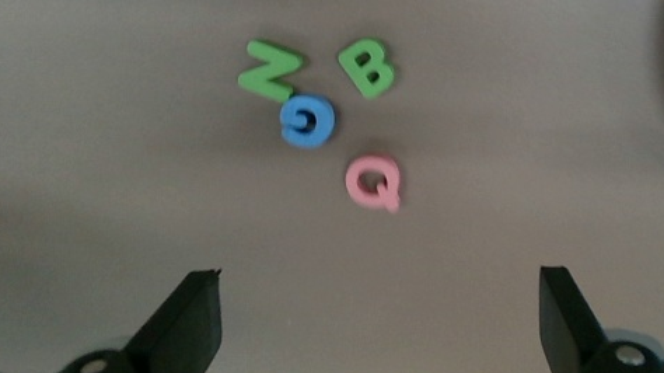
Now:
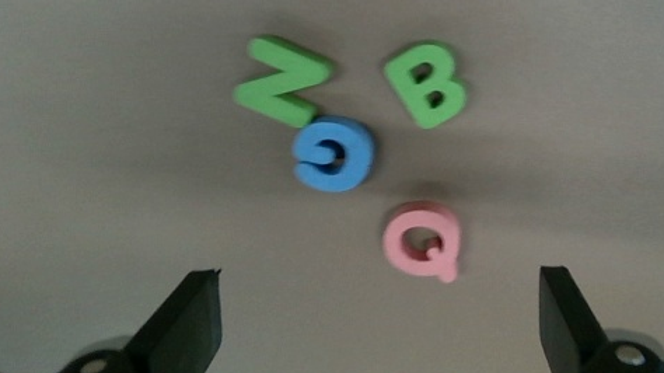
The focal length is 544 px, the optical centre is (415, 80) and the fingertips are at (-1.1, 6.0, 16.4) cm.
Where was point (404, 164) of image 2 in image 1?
[356, 125]
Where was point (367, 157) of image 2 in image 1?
[331, 121]
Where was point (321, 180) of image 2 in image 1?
[299, 138]
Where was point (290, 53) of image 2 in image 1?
[275, 50]
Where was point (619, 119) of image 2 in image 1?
[502, 86]
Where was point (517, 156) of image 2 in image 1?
[434, 114]
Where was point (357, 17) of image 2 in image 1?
[319, 24]
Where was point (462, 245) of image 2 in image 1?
[401, 182]
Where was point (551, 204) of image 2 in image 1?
[461, 147]
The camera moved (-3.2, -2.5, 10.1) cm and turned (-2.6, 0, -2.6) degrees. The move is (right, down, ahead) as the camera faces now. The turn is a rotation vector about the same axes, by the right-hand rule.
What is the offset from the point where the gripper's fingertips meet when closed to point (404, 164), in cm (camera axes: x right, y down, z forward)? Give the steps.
Same point in image 1: (356, 125)
Lens distortion: small
With the camera's turn undone = (356, 125) rotated by (2.6, 0, 2.6) degrees = (355, 98)
Shift in y = 98 - 164 = -66 px
Pixels from centre = 98 - 80 = 18 px
Depth = (focal length * move down - pixels from centre * move ahead) / shift = (544 * (-2.5) - 18 * 10.1) / (-66) = (-1360 - 181.8) / (-66) = -1541.8 / (-66) = 23.4 cm
Right of the camera = (x - centre x) * depth / focal length = (404 - 415) * 23.4 / 544 = -0.5 cm
Down from the camera = (y - centre y) * depth / focal length = (164 - 80) * 23.4 / 544 = 3.6 cm
From the fingertips = (right, down, depth) - fingertips = (-0.5, 3.6, 23.4) - (-1.1, 6.0, 16.4) = (0.6, -2.4, 7.0) cm
Between the fingers? no
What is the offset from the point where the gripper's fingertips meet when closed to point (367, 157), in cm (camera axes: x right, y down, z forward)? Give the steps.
Same point in image 1: (331, 121)
Lens distortion: small
With the camera's turn undone = (331, 121) rotated by (2.6, 0, 2.6) degrees = (330, 92)
Shift in y = 92 - 157 = -65 px
Pixels from centre = 92 - 80 = 12 px
Depth = (focal length * move down - pixels from centre * move ahead) / shift = (544 * (-2.5) - 12 * 10.1) / (-65) = (-1360 - 121.2) / (-65) = -1481.2 / (-65) = 22.8 cm
Right of the camera = (x - centre x) * depth / focal length = (367 - 415) * 22.8 / 544 = -2.0 cm
Down from the camera = (y - centre y) * depth / focal length = (157 - 80) * 22.8 / 544 = 3.2 cm
From the fingertips = (right, down, depth) - fingertips = (-2.0, 3.2, 22.8) - (-1.1, 6.0, 16.4) = (-0.9, -2.8, 6.4) cm
Between the fingers? no
